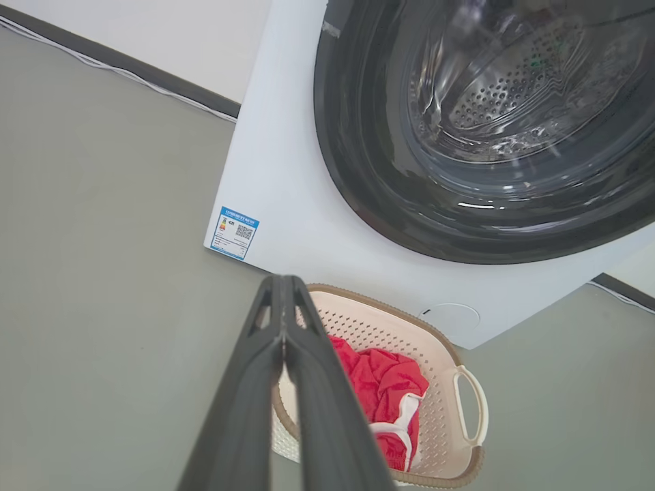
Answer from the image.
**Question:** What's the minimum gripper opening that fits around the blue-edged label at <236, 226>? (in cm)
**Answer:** 7.0 cm

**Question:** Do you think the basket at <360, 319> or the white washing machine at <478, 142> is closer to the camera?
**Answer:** the white washing machine

